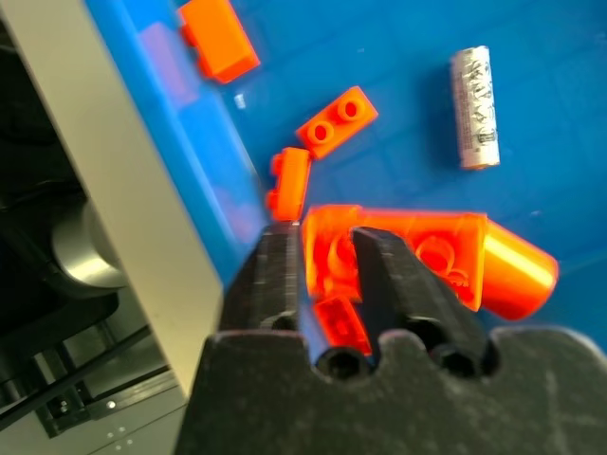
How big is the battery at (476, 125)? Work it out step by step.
Physical size ≈ 4.9 cm
Edge pixels: (468, 48), (481, 168)
Size in the image = √((481 - 468)² + (168 - 48)²) = 121 px
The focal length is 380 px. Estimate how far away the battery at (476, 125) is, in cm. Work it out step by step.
Depth = focal length · physical size / size in the image = 380 · 4.9 / 121 = 15.4 cm
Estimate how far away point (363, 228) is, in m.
0.120
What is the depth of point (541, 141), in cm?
16.1
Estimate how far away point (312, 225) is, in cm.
14.3
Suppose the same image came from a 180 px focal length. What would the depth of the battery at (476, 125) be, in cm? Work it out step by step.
Depth = focal length · physical size / size in the image = 180 · 4.9 / 121 = 7.3 cm
